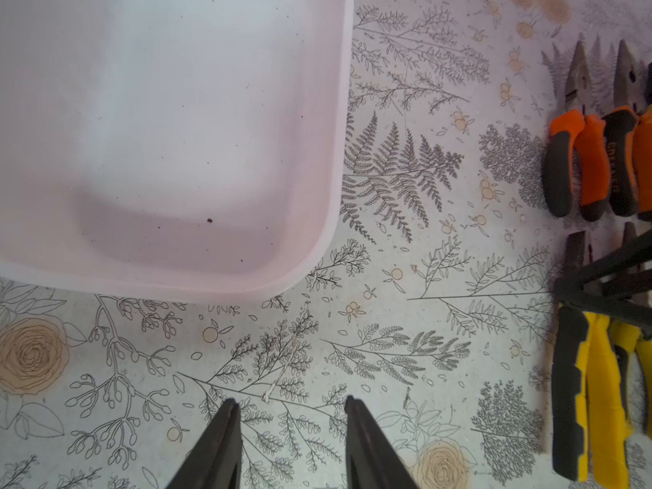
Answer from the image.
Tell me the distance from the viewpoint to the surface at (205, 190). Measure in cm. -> 17.3
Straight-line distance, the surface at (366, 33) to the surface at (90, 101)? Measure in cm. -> 21.0
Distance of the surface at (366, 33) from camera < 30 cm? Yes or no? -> Yes.
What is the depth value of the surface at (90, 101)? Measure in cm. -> 15.7
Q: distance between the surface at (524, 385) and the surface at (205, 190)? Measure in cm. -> 25.7
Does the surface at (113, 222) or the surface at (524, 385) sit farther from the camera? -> surface at (524, 385)
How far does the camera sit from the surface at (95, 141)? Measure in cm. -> 15.9
